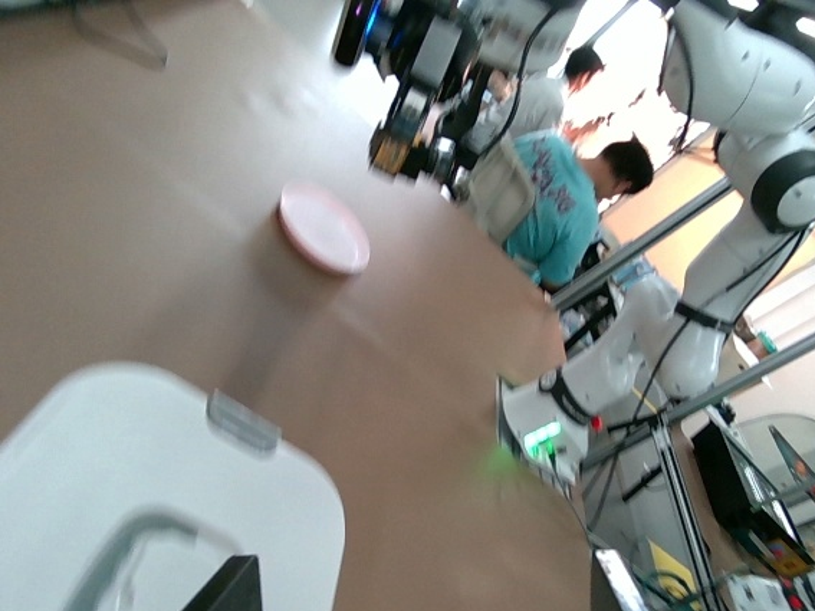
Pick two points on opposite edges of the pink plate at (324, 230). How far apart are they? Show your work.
Real span ≈ 18.5 cm
Edge pixels: (283, 190), (362, 269)
Span in pixels = √((362 - 283)² + (269 - 190)²) = 112 px
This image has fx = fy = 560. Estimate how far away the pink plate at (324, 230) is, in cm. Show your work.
Distance = focal length × real span / span in pixels = 560 × 18.5 / 112 = 92.5 cm
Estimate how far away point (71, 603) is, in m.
0.327
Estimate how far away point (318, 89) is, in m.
1.305
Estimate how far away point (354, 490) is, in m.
0.702
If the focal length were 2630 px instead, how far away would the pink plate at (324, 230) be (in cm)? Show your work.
Distance = focal length × real span / span in pixels = 2630 × 18.5 / 112 = 434.4 cm
